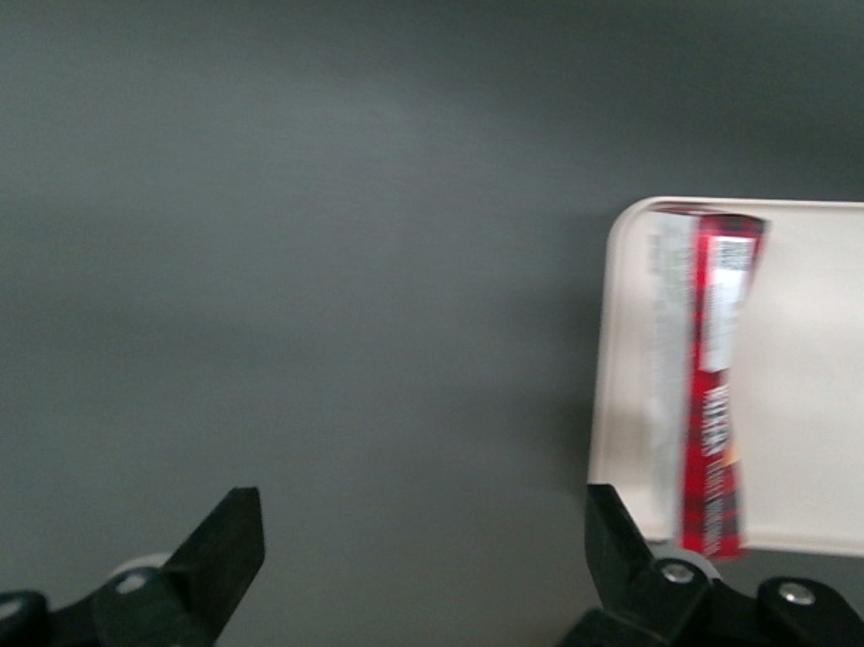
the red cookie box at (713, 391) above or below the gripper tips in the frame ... above
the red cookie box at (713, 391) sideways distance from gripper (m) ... right by 0.155
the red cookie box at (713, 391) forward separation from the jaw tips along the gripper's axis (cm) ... 14.3
